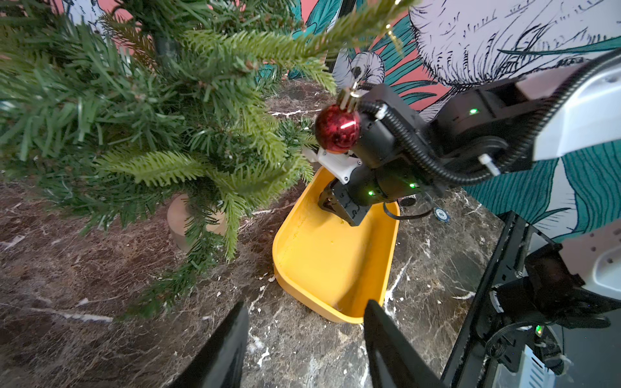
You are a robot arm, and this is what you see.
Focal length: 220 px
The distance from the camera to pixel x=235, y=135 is 0.13m.
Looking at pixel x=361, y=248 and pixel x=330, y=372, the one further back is pixel x=361, y=248.
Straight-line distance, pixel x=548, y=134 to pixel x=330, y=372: 0.32m.
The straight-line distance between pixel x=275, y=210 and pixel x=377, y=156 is 0.23m.
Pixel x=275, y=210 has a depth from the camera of 0.40m.
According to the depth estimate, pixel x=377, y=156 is 0.23m from the camera.
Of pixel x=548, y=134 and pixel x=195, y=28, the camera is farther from pixel x=548, y=134.
